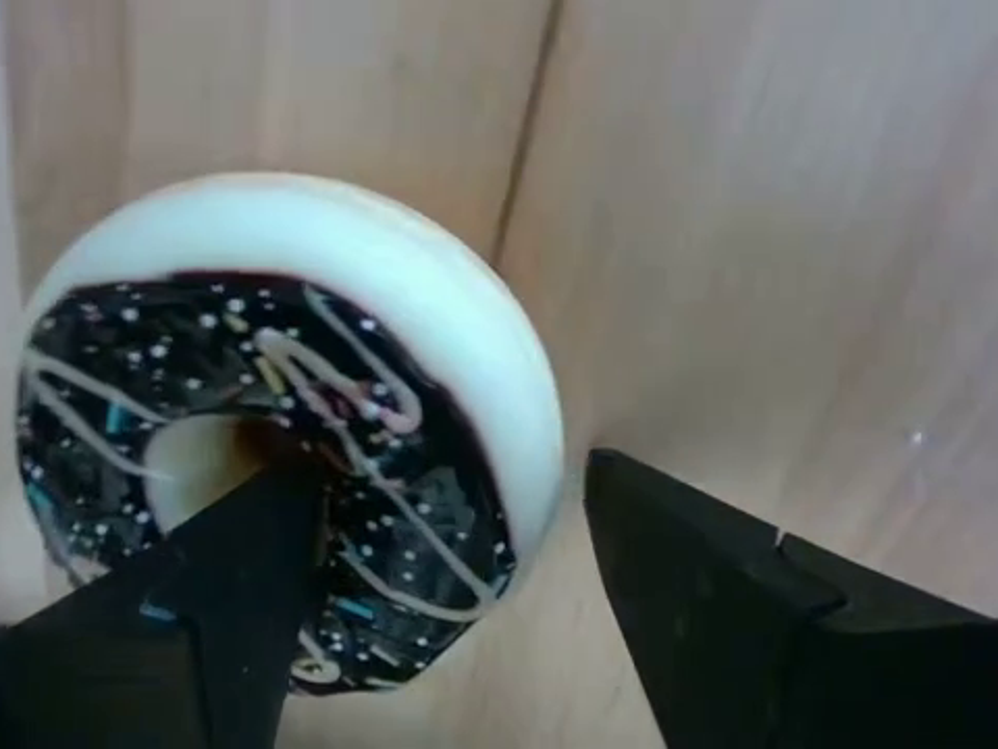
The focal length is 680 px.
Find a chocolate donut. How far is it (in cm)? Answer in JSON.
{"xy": [279, 417], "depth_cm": 9.1}
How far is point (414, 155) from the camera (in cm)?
9.9
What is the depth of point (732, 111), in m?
0.087
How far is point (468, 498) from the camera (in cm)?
9.1
